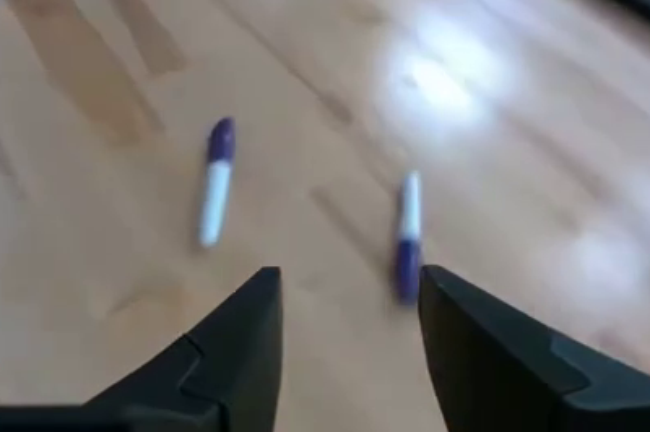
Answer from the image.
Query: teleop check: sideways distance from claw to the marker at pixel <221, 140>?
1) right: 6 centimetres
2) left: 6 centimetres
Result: 2) left: 6 centimetres
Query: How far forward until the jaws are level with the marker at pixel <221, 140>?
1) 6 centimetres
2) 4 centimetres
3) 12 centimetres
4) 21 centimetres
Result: 4) 21 centimetres
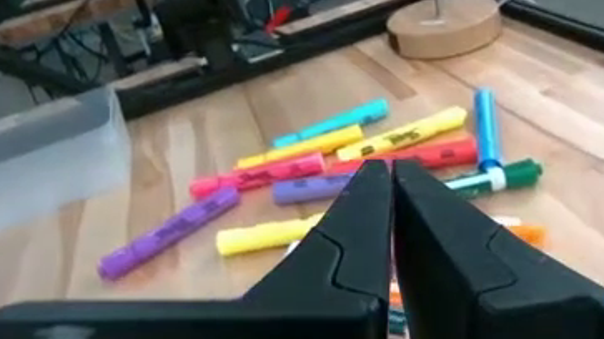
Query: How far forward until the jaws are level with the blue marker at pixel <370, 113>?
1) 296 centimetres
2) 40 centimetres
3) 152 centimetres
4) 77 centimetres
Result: 2) 40 centimetres
